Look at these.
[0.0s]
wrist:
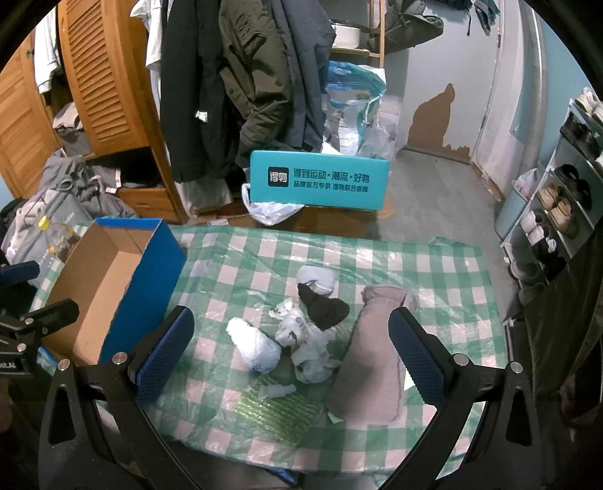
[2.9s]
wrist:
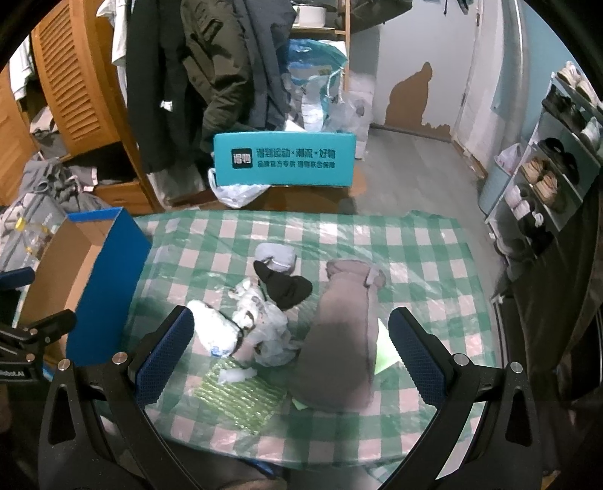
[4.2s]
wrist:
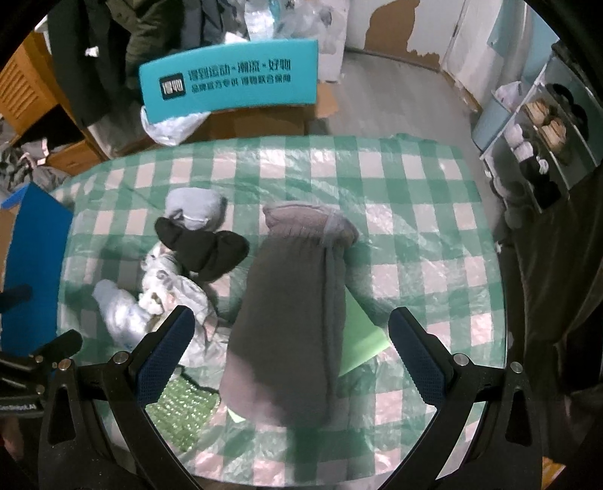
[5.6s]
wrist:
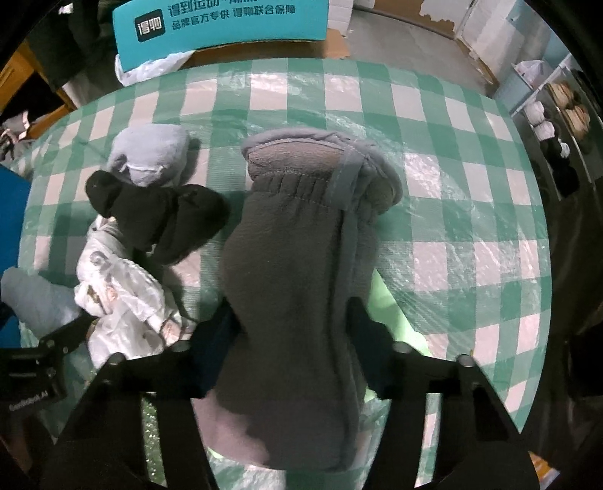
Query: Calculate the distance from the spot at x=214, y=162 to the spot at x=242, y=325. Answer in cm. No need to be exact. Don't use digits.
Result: twelve centimetres
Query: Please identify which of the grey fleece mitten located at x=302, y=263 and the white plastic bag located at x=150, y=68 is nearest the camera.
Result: the grey fleece mitten
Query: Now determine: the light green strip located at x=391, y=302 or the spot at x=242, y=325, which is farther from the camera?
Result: the light green strip located at x=391, y=302
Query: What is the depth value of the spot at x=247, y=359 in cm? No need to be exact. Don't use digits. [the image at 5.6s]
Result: ten centimetres
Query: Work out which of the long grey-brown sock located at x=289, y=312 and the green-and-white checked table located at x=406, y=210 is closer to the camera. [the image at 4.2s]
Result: the long grey-brown sock
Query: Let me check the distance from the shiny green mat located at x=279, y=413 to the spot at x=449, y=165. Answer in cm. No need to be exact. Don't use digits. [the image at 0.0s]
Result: one hundred seventy-eight centimetres
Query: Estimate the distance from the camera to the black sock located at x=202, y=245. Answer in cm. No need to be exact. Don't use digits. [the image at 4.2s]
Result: twenty-one centimetres
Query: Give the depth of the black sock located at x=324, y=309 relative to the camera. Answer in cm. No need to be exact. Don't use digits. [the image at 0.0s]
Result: thirty-three centimetres
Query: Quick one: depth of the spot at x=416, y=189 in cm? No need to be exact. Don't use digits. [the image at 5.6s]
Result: fifteen centimetres
